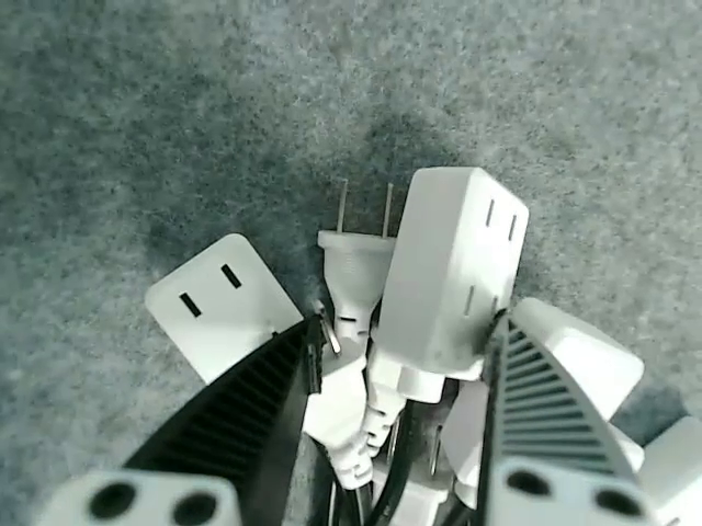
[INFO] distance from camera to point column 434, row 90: 159mm
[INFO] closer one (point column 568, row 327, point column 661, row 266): Point column 568, row 327
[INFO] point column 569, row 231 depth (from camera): 156mm
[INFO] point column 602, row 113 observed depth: 154mm
